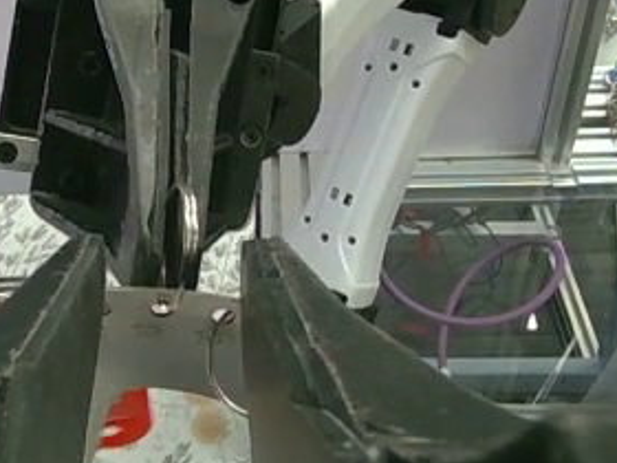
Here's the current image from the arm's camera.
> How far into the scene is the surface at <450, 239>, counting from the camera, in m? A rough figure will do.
about 0.85 m
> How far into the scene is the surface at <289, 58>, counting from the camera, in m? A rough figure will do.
about 0.36 m
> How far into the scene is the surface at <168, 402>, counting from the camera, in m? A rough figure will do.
about 0.70 m
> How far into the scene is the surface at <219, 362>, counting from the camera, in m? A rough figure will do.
about 0.15 m
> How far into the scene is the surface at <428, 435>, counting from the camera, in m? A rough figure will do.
about 0.07 m
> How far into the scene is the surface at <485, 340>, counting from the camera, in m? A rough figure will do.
about 0.75 m
